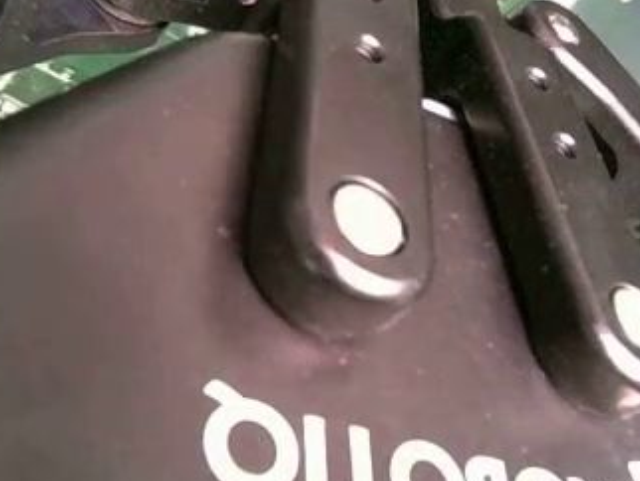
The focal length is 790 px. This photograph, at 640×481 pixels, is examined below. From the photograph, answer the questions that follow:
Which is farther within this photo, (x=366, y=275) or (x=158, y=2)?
(x=158, y=2)

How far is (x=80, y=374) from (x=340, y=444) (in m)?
0.022

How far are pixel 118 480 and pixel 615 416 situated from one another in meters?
0.051

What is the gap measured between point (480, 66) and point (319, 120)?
34mm

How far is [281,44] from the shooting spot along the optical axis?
0.308ft

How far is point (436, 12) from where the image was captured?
113 mm

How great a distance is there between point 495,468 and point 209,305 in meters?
0.030

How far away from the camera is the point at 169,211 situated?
0.074 m

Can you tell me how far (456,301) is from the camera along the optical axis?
8.3 centimetres

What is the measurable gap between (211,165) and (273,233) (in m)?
0.013

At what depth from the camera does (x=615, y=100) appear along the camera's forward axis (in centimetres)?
11.6

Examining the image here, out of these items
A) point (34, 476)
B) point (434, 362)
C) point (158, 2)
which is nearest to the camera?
point (34, 476)

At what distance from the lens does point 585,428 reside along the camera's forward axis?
0.081 metres

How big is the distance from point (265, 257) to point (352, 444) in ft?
0.060

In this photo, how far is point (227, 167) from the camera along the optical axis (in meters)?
0.081

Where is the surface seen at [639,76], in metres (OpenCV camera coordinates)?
(0.076, -0.039, 0.188)

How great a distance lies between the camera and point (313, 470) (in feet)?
0.214

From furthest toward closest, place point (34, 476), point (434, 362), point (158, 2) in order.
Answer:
point (158, 2) > point (434, 362) > point (34, 476)

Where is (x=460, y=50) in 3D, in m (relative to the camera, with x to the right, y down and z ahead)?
(0.019, -0.026, 0.108)

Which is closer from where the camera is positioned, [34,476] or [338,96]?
[34,476]

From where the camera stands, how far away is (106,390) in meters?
0.062

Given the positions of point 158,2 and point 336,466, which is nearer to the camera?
point 336,466

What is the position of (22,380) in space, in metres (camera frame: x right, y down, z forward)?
(-0.023, 0.011, 0.060)
